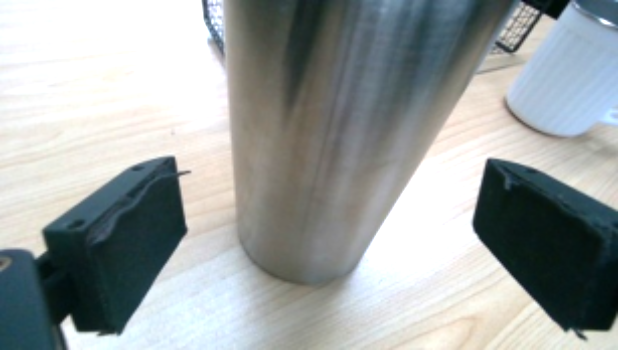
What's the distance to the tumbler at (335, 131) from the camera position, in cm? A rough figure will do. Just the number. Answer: 10
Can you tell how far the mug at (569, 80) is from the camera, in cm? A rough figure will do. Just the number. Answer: 27
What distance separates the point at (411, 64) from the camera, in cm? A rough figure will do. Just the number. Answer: 8
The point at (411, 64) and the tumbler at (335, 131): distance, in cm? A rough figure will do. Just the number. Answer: 3
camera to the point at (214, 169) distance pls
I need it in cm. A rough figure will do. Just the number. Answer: 23
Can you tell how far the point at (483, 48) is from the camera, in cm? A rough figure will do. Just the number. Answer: 9
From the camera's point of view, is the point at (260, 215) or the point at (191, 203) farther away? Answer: point at (191, 203)
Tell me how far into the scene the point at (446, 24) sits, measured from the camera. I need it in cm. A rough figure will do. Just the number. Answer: 8
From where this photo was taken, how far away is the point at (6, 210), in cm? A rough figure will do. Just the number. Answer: 19
